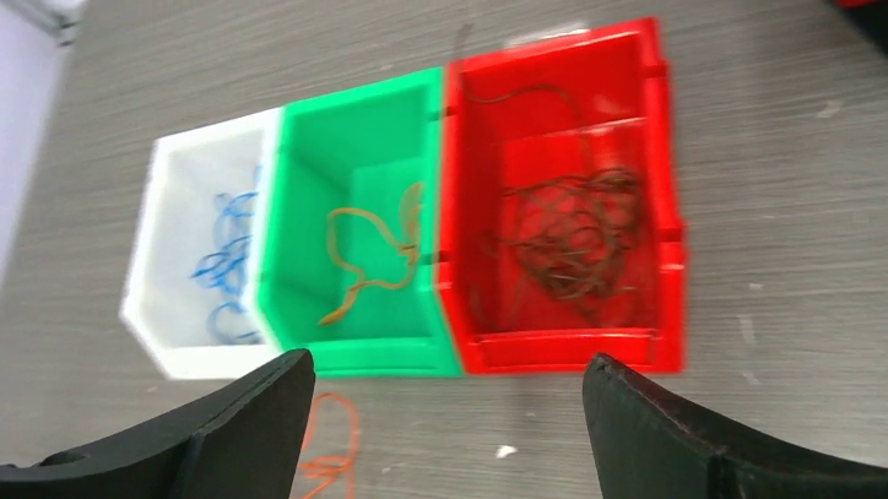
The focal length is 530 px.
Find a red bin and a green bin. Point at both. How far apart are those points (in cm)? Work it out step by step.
Red bin: pixel (513, 137), depth ~ 36.5 cm
Green bin: pixel (358, 153), depth ~ 39.7 cm
Gap in the image plane ~ 11.2 cm
Depth gap = 39.7 - 36.5 = 3.2 cm
Total distance = sqrt(gap in the image plane**2 + depth gap**2) = sqrt(11.2**2 + 3.2**2) = 11.6 cm
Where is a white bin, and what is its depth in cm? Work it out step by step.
Pixel: (206, 159)
Opposite edges: (197, 378), (202, 128)
Apparent size = sqrt((202 - 197)**2 + (378 - 128)**2) = 250 px
Actual size ~ 18.5 cm
Depth = focal length * actual size / apparent size = 530 * 18.5 / 250 = 39.2 cm
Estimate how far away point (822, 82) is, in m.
0.305
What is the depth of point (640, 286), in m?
0.311
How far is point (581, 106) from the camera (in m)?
0.329
